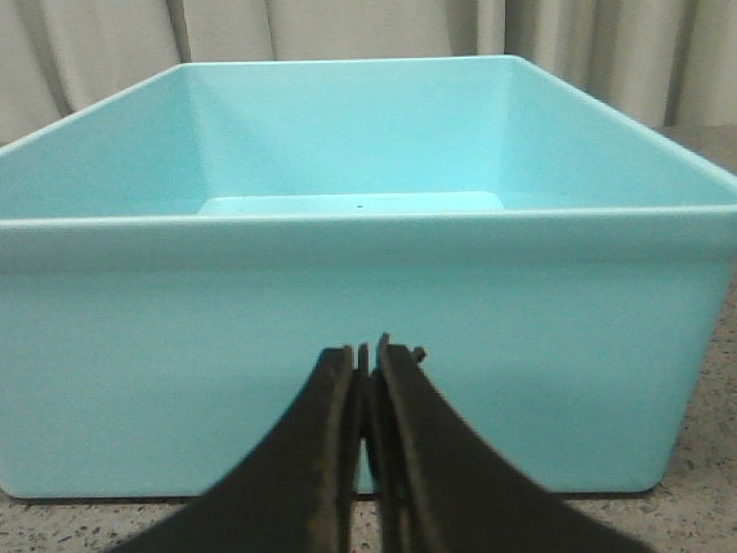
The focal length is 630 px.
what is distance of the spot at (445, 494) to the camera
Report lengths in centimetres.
7.1
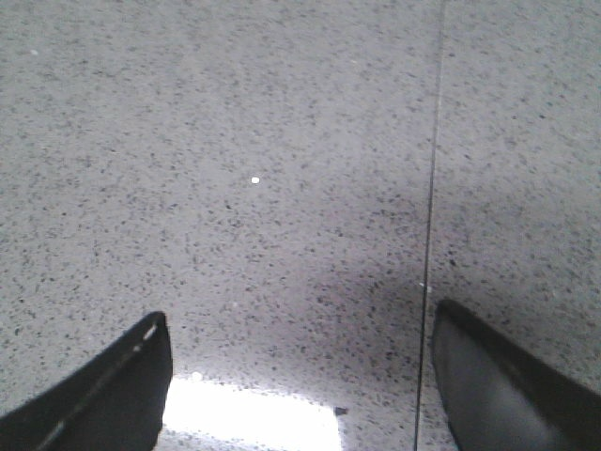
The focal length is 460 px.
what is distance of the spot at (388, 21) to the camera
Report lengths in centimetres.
30.0
